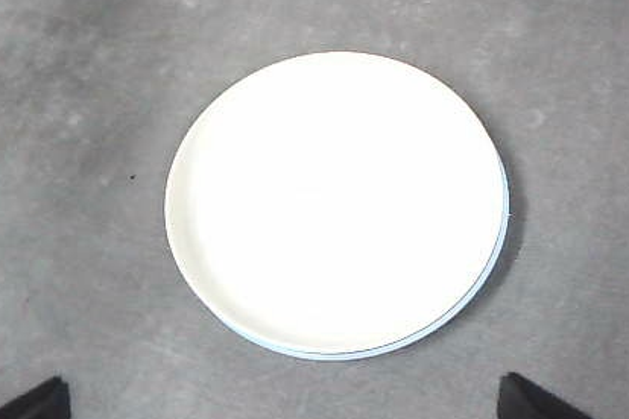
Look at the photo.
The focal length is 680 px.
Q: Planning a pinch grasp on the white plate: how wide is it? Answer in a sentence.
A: Side to side, the width of the white plate is about 20.3 cm.
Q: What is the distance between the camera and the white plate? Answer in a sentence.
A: The estimated depth of the white plate from the camera is 44.0 cm.
